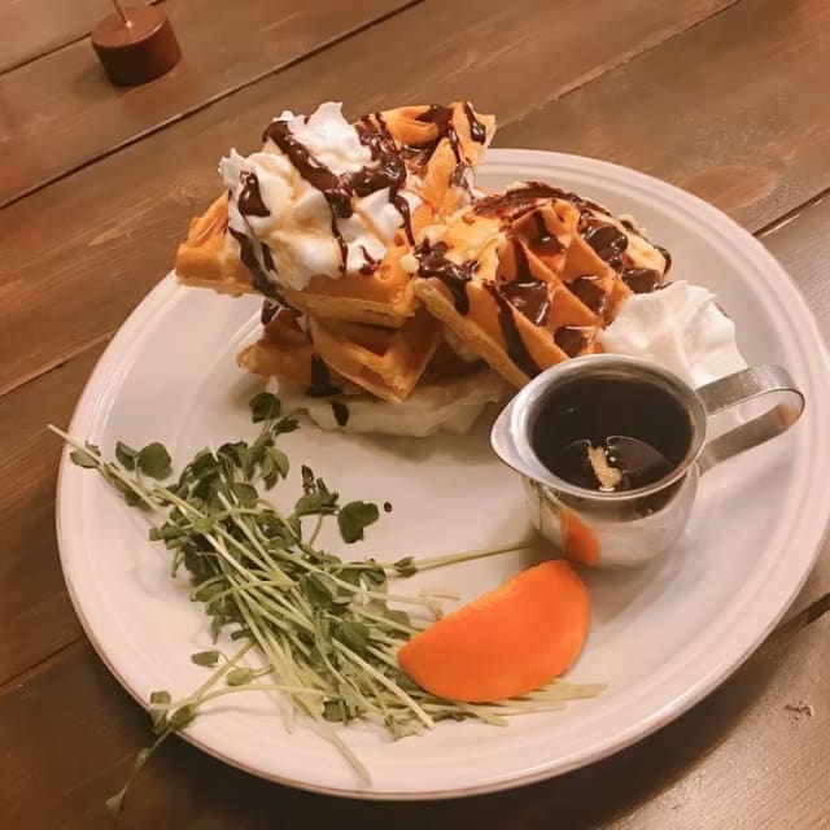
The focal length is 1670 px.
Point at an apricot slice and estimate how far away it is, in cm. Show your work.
Pixel: (503, 638)
Edge pixels: (415, 681), (588, 598)
Span in the image = √((588 - 415)² + (681 - 598)²) = 192 px
Actual span ≈ 5.7 cm
Distance from the camera = focal length × actual span / span in the image = 1670 × 5.7 / 192 = 49.6 cm
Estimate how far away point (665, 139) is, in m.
0.69
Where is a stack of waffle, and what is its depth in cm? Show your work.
Pixel: (426, 263)
Edge pixels: (180, 252), (663, 271)
Span in the image = √((663 - 180)² + (271 - 252)²) = 483 px
Actual span ≈ 16.2 cm
Distance from the camera = focal length × actual span / span in the image = 1670 × 16.2 / 483 = 56.0 cm
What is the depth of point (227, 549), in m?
0.54
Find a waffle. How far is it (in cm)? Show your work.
Pixel: (375, 282)
Edge pixels: (188, 284), (492, 131)
Span in the image = √((492 - 188)² + (284 - 131)²) = 340 px
Actual span ≈ 11.6 cm
Distance from the camera = focal length × actual span / span in the image = 1670 × 11.6 / 340 = 57.0 cm
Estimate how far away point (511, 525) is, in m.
0.55
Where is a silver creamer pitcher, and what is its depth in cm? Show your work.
Pixel: (654, 427)
Edge pixels: (524, 484), (799, 393)
Span in the image = √((799 - 524)² + (484 - 393)²) = 290 px
Actual span ≈ 8.9 cm
Distance from the camera = focal length × actual span / span in the image = 1670 × 8.9 / 290 = 51.3 cm
